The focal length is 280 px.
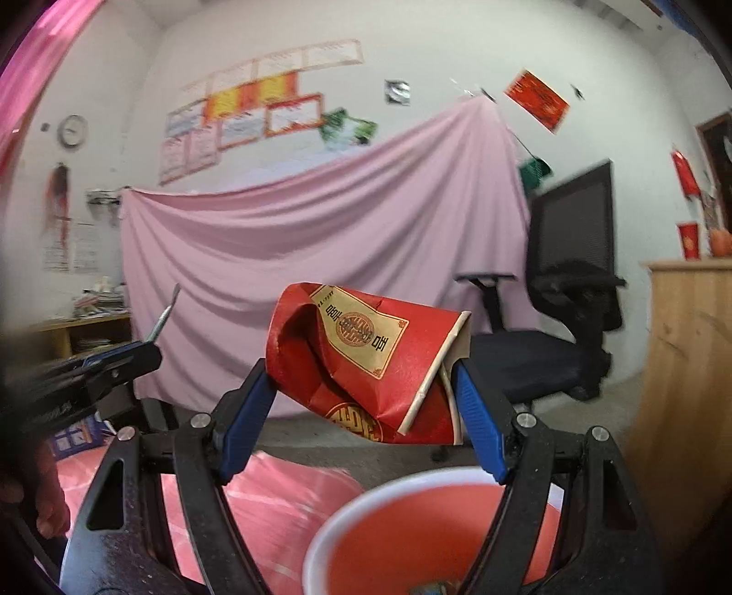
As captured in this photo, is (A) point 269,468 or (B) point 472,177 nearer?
(A) point 269,468

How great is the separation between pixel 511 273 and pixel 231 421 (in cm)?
106.2

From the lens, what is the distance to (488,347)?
2.338 ft

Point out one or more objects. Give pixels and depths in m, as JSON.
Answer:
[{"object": "crushed red paper cup", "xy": [366, 361], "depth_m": 0.102}]

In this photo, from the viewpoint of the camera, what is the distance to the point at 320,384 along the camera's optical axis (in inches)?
3.96

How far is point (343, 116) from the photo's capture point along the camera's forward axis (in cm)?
104.7

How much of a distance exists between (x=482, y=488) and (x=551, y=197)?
0.877 m

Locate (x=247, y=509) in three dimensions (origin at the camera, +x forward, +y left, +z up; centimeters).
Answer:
(22.9, 13.0, -24.9)

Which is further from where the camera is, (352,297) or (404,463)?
(404,463)

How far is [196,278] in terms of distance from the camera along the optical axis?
1.022 metres

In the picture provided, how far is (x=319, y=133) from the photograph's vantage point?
3.466 feet

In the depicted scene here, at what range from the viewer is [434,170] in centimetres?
99.7

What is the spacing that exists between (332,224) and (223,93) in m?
1.013

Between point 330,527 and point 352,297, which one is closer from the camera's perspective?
point 352,297

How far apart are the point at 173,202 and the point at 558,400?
203.4 cm

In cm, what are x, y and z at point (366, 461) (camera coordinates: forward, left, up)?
(98.6, -1.9, -68.4)

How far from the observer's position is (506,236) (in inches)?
37.68

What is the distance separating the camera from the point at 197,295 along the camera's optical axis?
40.18 inches
